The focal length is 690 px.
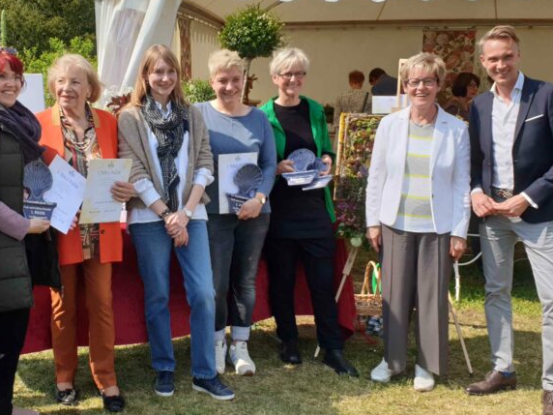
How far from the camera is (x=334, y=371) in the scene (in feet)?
12.9

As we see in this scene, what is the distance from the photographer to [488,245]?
3.60 meters

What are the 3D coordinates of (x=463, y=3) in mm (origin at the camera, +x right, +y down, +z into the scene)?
(2689, -2967, 10374)

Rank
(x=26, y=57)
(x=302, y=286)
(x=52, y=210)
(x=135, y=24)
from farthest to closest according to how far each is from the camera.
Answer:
(x=26, y=57), (x=135, y=24), (x=302, y=286), (x=52, y=210)

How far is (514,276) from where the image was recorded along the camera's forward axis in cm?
613

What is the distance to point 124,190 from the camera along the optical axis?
3076mm

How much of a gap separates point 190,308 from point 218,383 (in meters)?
0.42

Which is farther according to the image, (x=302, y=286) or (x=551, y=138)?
(x=302, y=286)

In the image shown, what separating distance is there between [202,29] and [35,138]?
5298 millimetres

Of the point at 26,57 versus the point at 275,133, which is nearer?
the point at 275,133

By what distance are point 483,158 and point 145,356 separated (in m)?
2.16

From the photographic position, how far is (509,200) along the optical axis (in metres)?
3.42

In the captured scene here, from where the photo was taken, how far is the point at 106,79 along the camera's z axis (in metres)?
5.59

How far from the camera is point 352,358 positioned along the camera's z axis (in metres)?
4.13

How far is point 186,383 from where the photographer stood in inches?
143

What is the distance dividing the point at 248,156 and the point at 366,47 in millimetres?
7783

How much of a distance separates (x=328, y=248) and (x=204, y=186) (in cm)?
86

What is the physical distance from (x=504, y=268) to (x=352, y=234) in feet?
2.66

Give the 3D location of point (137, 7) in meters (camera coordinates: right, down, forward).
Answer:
(-1.11, -1.60, 5.40)

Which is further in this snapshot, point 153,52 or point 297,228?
point 297,228

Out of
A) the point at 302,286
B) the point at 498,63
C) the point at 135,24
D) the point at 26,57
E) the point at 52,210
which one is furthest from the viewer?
the point at 26,57

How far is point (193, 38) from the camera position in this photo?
7.31 metres

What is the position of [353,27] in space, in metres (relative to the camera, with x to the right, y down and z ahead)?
(1.16, -2.75, 10.73)
